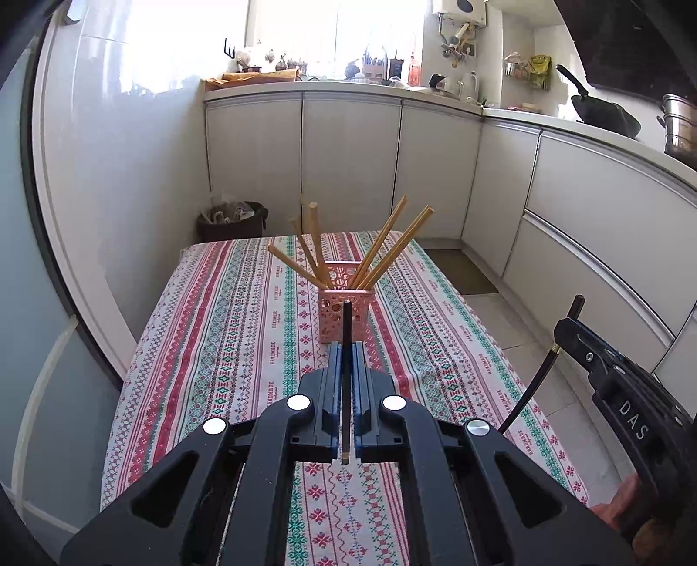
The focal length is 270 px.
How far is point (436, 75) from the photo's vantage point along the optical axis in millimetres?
909

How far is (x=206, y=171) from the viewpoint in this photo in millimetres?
919

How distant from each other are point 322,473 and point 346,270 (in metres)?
0.278

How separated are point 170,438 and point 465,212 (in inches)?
54.72

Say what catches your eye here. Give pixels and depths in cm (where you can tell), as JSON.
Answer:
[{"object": "pink perforated holder", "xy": [332, 333], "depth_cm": 38.7}, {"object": "cluttered counter", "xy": [347, 88], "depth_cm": 83.5}, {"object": "dark bin", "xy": [231, 220]}, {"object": "patterned tablecloth", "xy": [244, 331], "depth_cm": 40.1}]

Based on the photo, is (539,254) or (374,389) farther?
(539,254)

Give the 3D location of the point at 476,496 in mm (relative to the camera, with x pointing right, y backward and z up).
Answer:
(32, -46, -53)

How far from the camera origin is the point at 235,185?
3.262ft

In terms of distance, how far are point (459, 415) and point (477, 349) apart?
0.427 feet

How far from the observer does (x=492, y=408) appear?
0.985 feet

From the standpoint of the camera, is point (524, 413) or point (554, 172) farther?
point (554, 172)

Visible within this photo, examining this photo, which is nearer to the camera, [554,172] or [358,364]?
[358,364]

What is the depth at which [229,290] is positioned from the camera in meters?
0.480

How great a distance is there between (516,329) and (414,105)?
0.983m

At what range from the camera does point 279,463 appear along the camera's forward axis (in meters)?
0.053

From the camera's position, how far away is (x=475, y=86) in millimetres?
1154

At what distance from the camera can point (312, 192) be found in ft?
3.520

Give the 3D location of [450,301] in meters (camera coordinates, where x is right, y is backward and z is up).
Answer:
(0.197, -0.496, -0.032)
